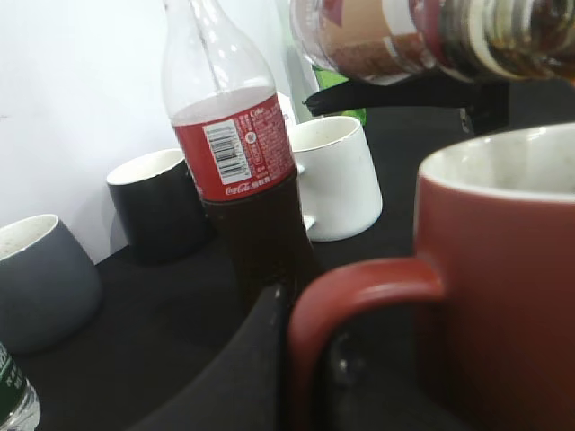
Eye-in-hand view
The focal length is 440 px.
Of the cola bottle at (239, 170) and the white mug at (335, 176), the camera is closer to the cola bottle.
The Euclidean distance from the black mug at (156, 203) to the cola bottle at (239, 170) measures 201 millimetres.
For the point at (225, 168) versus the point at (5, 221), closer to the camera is the point at (225, 168).
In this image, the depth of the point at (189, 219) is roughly 422 millimetres.
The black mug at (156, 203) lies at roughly 408 millimetres from the camera.
